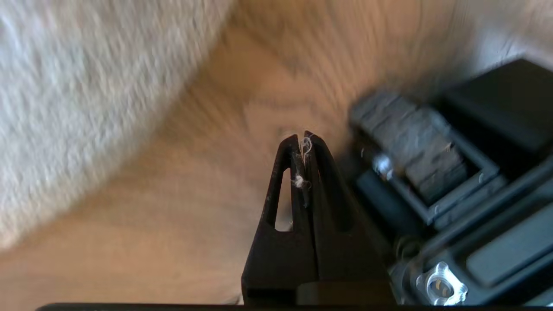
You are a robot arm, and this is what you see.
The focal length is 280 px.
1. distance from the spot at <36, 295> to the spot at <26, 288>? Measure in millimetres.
~21 millimetres
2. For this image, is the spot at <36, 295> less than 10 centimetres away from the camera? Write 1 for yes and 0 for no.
0
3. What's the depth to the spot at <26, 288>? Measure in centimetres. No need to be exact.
~29 centimetres
